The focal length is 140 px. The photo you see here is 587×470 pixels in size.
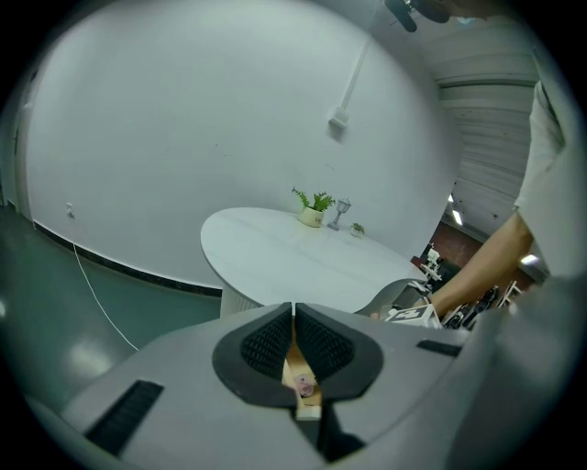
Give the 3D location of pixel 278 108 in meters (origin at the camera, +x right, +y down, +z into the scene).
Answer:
(-0.072, -0.603, 0.528)

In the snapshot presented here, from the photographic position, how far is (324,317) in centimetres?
8.2

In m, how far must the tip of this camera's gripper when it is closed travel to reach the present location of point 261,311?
0.04

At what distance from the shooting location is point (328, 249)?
46.9cm

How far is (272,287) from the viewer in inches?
8.58

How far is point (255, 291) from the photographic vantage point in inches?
7.74

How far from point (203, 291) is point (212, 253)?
0.90m

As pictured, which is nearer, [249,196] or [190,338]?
[190,338]

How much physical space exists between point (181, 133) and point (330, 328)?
0.85 meters

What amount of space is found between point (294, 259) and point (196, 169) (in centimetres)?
63.6

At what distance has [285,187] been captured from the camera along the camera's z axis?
27.93 inches

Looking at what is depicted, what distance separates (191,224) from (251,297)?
69.5 centimetres

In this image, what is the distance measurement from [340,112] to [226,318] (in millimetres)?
887

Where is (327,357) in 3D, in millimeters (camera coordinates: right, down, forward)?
(21, 74, 66)

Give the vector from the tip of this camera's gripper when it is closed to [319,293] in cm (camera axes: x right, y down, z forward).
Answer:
(4.1, 5.7, 13.5)

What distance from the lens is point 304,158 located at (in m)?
0.67

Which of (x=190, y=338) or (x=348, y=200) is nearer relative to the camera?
(x=190, y=338)

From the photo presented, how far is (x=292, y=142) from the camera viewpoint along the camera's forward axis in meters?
0.62

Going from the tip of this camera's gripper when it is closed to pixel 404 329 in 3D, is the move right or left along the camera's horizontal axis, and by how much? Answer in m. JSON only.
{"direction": "right", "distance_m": 0.053}

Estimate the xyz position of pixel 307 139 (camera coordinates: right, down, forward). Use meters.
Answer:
(0.073, -0.486, 0.631)

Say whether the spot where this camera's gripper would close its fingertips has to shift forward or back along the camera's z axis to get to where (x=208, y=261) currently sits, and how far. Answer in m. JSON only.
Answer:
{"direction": "forward", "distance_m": 0.099}

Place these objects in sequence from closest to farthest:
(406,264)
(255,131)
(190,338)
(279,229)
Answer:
(190,338)
(279,229)
(255,131)
(406,264)

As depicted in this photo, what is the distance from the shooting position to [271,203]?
2.378 feet

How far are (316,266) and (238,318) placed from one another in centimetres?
27.0

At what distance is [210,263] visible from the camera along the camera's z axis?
205 mm

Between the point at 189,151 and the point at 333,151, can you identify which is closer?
the point at 189,151

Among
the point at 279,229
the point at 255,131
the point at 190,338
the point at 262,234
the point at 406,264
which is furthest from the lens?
the point at 406,264
